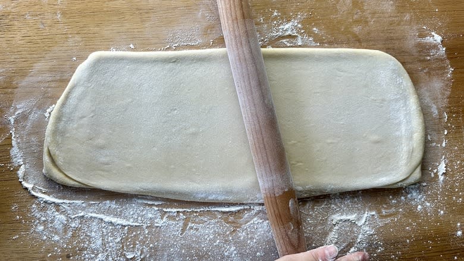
distance from camera to the surface at column 32, row 11? Answer in inches.
24.2

What's the depth to the rolled dough at column 207, row 126? Answer in inches.
23.0

the depth at the surface at column 205, row 134? Answer in inches.
22.9

Next, the distance between the rolled dough at column 207, row 126 and the surface at column 205, row 134. Answer in inches.
0.4

Give me the range from the camera to the surface at column 43, row 35. Answer in inches.
24.0

Need depth of the surface at column 455, row 208 from the camera. Answer in inches.
23.4

